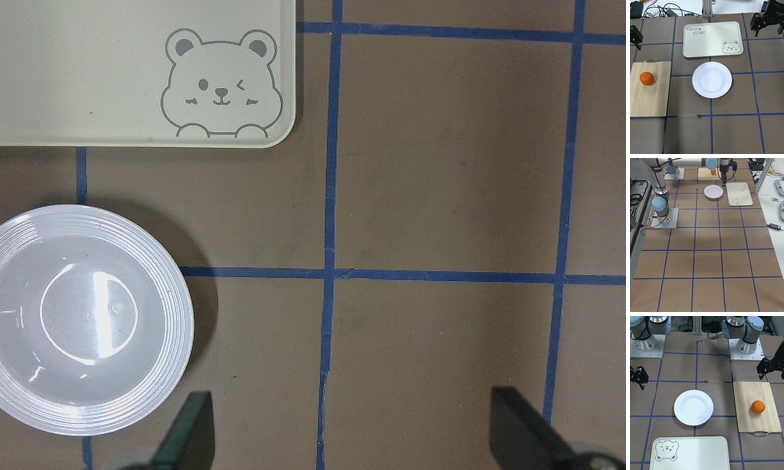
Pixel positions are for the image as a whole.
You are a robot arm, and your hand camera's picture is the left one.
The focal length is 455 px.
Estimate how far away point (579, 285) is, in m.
0.47
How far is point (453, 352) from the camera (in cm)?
47.5
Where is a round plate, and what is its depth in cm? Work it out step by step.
Position in the image: (92, 317)
Edges: (97, 208), (97, 435)
Apparent size = 435 − 208 = 227 px
Actual size ≈ 22.4 cm
Depth = focal length × actual size / apparent size = 455 × 22.4 / 227 = 44.9 cm
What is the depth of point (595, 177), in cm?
45.8
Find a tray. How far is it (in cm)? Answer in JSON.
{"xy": [99, 67], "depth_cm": 43.0}
